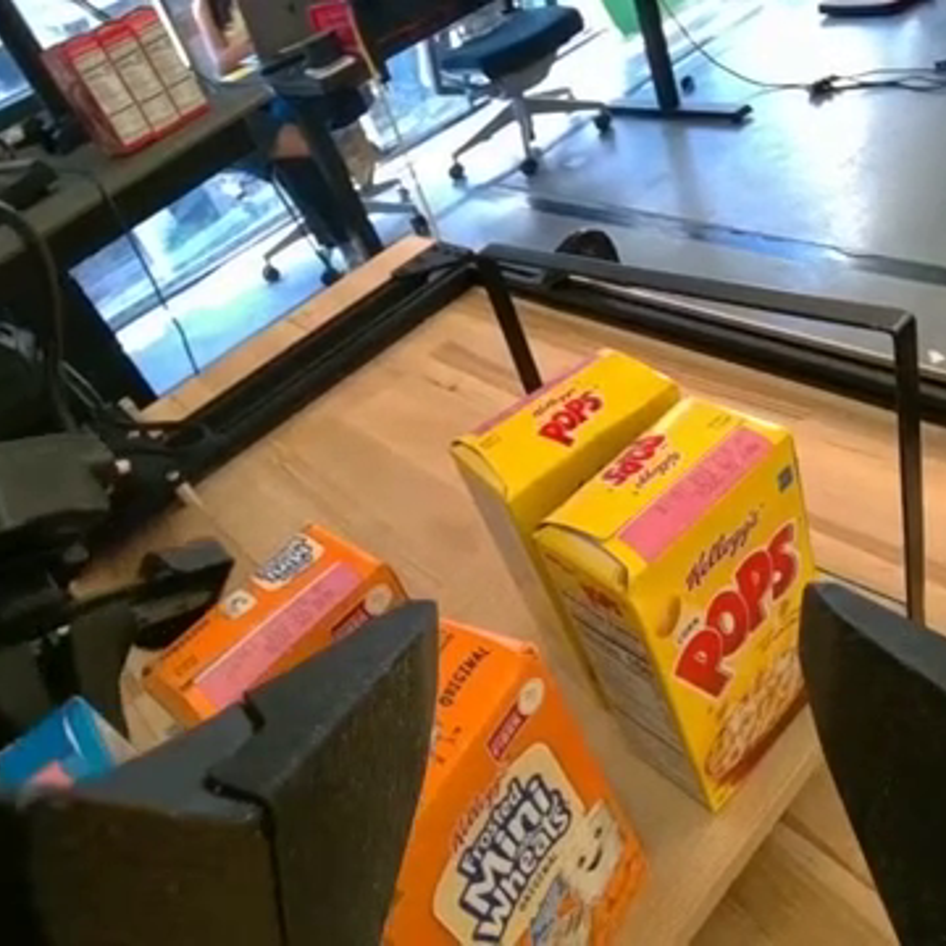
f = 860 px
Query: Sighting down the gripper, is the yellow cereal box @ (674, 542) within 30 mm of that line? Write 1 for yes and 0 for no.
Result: 0
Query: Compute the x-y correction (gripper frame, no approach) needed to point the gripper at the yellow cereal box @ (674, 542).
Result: right 27 mm / down 45 mm
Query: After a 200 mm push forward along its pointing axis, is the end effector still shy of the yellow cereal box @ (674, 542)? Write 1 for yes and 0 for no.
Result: 0
